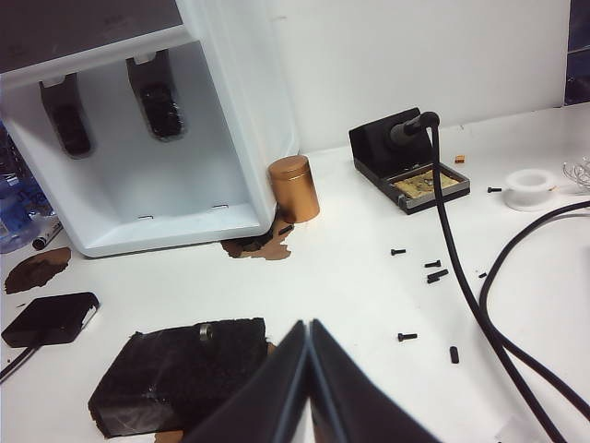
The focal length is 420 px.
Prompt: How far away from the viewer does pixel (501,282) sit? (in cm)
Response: 33.3 cm

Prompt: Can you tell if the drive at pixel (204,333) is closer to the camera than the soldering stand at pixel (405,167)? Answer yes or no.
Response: yes

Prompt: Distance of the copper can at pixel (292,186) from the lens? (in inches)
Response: 18.0 in

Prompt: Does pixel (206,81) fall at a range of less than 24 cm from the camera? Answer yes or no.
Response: no

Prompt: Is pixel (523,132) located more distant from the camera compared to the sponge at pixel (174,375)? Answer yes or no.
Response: yes

